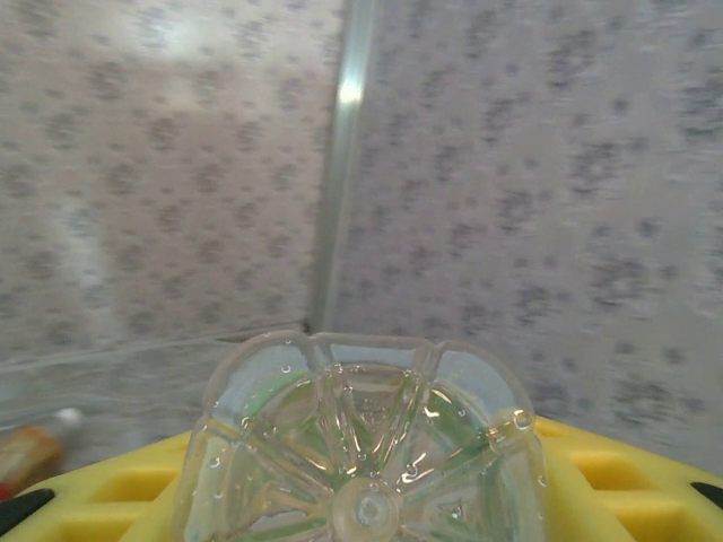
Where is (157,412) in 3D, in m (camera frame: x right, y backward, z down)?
(-0.302, -0.645, 0.208)

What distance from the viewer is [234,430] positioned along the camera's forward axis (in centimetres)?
7.5

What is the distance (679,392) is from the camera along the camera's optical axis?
0.942 feet

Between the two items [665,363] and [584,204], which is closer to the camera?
[665,363]

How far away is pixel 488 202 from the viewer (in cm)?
43.2

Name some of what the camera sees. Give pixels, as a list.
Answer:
- clear bottle [364,424]

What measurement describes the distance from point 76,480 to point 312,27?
64.6cm

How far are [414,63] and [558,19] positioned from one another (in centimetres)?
20.7

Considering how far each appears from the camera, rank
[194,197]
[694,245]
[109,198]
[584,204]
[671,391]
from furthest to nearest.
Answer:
[194,197], [109,198], [584,204], [671,391], [694,245]

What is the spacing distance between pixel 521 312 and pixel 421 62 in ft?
1.000

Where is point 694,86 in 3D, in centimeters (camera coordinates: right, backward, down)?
(19.9, -26.2, -11.1)

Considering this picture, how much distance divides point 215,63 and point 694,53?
522 millimetres

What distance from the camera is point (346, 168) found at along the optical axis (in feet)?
2.300

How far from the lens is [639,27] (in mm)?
287

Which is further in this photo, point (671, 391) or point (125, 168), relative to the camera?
point (125, 168)

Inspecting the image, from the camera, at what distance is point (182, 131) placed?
605 mm

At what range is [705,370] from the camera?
27.2 centimetres

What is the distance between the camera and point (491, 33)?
1.324ft
